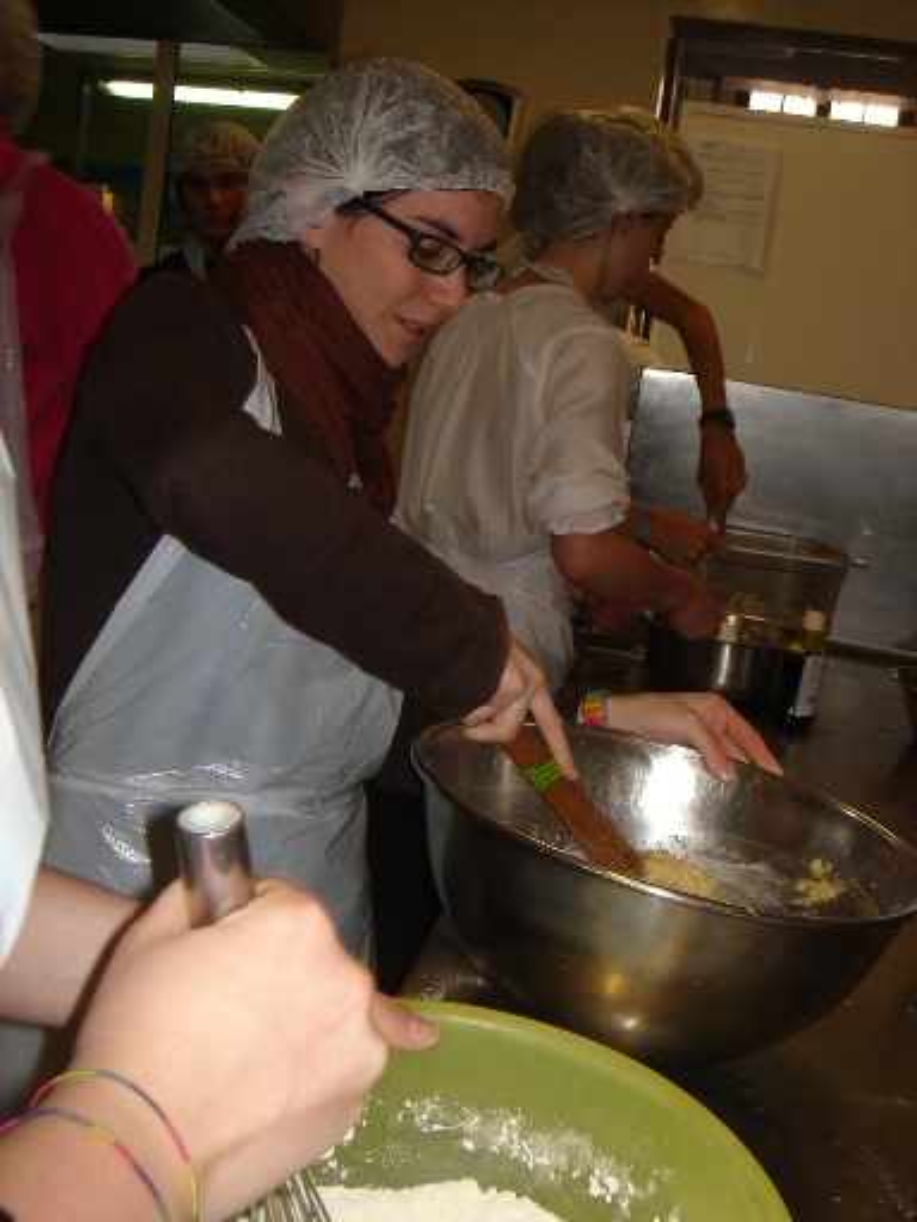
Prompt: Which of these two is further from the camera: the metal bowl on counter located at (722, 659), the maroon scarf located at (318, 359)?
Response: The metal bowl on counter.

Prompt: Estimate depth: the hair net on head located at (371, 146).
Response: 1.80 meters.

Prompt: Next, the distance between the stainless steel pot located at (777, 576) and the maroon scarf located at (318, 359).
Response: 1.21 meters.

